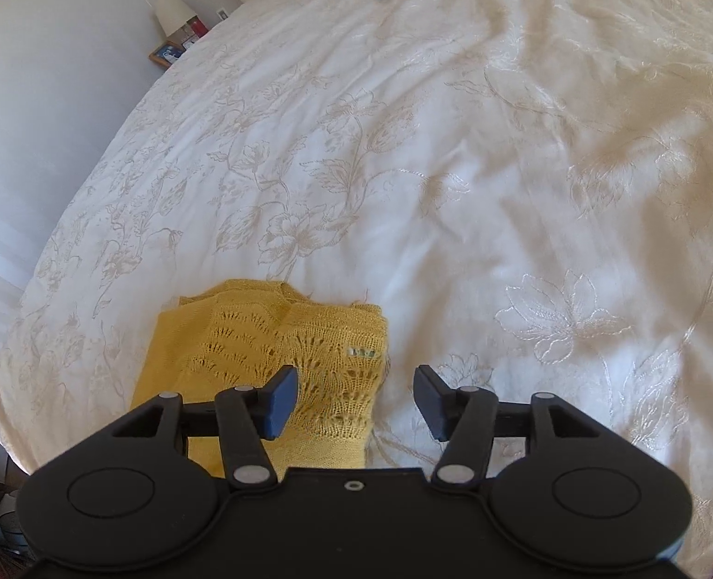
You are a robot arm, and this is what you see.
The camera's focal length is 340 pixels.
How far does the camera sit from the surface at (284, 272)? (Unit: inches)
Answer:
10.3
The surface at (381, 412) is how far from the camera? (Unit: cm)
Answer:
18.1
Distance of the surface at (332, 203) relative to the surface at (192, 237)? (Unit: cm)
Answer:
17.4
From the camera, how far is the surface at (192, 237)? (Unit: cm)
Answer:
34.5
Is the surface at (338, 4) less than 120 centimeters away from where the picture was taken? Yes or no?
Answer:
Yes.
